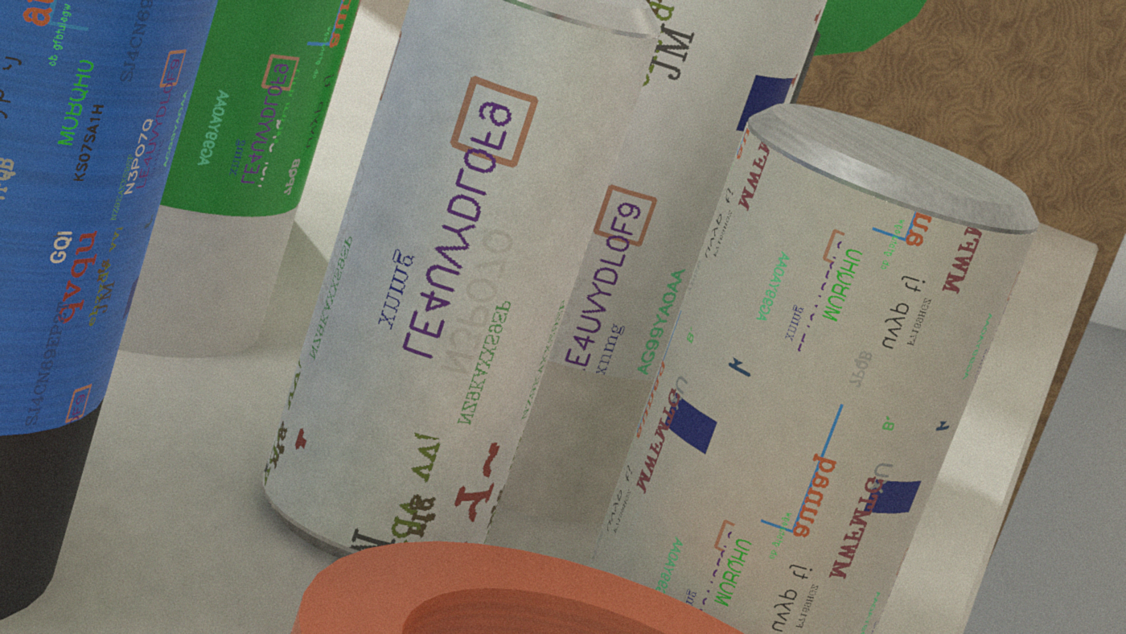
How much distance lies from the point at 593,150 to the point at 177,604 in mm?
127

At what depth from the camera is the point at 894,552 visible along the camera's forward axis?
47.9cm

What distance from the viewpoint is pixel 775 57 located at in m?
0.525

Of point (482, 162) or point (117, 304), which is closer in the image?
point (117, 304)

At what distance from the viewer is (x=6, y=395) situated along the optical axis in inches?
15.25

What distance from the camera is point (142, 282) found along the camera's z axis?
0.558 metres

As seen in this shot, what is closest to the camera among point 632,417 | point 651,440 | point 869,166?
point 869,166

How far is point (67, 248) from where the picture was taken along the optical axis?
0.383 meters

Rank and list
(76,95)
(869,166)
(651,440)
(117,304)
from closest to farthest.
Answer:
(76,95) → (117,304) → (869,166) → (651,440)

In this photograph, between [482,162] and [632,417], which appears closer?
[482,162]

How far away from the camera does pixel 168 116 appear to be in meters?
0.394

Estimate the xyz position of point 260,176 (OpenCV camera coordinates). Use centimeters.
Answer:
(-7.7, -3.6, 56.4)

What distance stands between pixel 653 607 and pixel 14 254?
0.505 ft

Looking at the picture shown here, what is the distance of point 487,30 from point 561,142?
2.8 centimetres

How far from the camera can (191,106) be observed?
54.5 cm

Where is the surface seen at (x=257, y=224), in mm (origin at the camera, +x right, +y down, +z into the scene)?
(-79, -24, 571)

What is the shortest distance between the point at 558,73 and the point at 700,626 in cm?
11.7

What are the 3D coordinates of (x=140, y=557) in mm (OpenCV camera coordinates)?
(-87, 50, 456)

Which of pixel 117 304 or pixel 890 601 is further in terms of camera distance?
pixel 890 601

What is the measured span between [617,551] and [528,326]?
0.179 feet

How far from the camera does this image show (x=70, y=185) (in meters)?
0.378

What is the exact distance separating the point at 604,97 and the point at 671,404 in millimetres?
68

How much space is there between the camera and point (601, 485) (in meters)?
0.552
